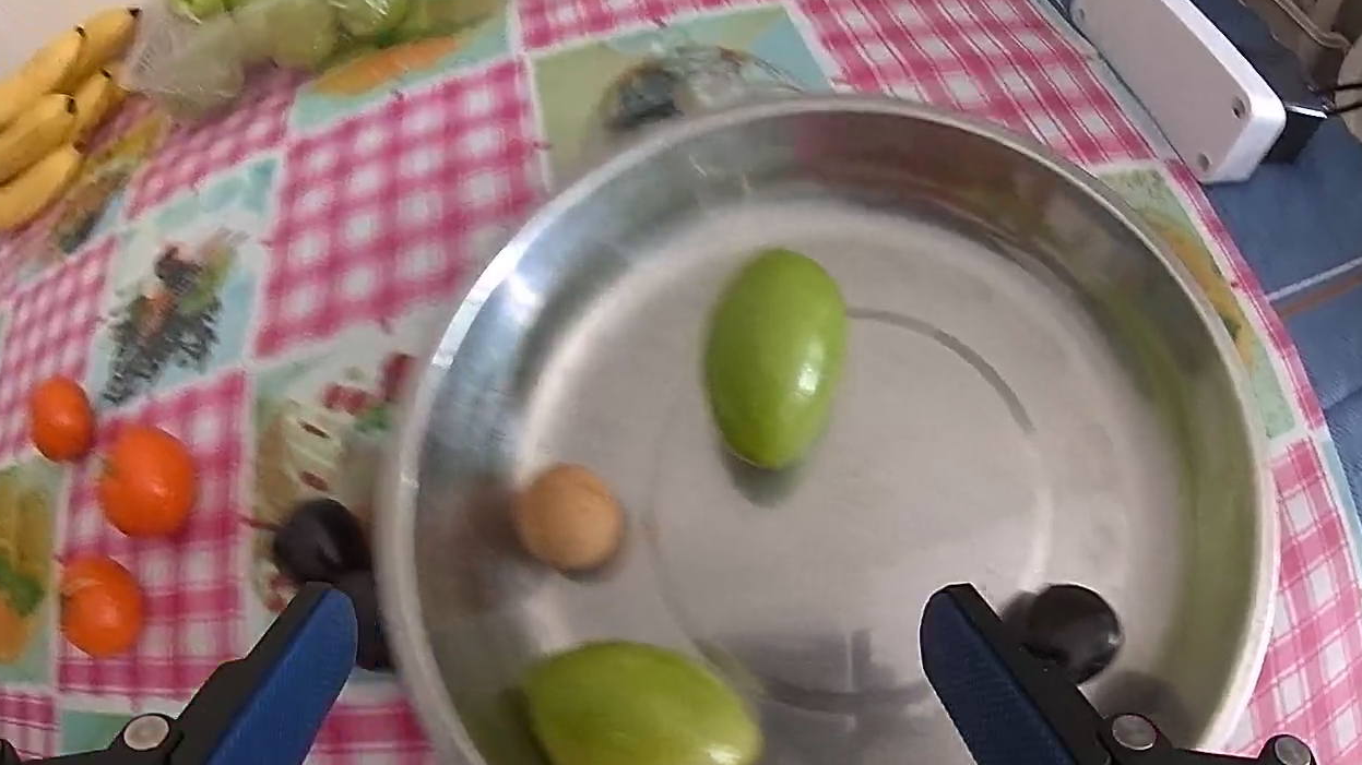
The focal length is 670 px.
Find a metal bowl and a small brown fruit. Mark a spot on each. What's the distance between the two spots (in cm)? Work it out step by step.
Metal bowl: pixel (1018, 258), depth ≈ 18.3 cm
Small brown fruit: pixel (566, 517), depth ≈ 16.2 cm
Difference across the image ≈ 15.6 cm
Depth difference = 18.3 − 16.2 = 2.1 cm
Straight-line distance = √(difference across the image² + depth difference²) = √(15.6² + 2.1²) = 15.7 cm
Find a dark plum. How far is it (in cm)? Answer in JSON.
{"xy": [1074, 630], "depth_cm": 12.6}
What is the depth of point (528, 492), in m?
0.168
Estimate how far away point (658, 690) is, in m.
0.131
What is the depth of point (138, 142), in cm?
33.7
